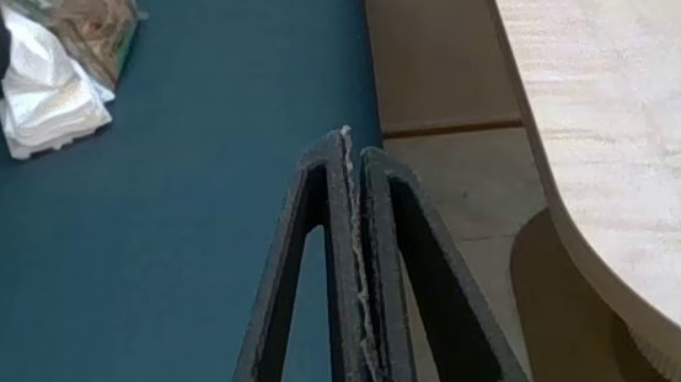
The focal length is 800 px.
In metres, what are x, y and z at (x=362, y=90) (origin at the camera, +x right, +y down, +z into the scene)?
(0.028, -0.139, 1.103)

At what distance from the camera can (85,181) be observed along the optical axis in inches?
38.69

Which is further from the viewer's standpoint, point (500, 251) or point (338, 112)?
point (500, 251)

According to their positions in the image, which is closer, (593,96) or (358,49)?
(593,96)

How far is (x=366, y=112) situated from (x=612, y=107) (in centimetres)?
61.7

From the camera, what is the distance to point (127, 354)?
0.763 m

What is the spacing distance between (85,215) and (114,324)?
191 millimetres

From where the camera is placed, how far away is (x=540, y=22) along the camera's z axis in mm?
541

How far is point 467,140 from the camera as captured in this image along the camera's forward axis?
1.710m

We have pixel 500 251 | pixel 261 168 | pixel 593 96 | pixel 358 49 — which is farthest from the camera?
pixel 500 251

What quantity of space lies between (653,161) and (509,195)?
3.781 ft

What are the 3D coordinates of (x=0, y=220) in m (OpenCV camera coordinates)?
(-0.412, 0.035, 0.940)

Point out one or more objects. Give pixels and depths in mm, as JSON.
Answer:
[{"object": "dark blue bench seat", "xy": [124, 261], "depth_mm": 865}]

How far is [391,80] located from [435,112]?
0.129m

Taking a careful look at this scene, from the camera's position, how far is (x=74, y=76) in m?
1.058

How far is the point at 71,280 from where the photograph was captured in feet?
2.787

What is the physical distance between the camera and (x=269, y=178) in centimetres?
95.0

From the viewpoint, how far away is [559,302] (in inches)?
49.28
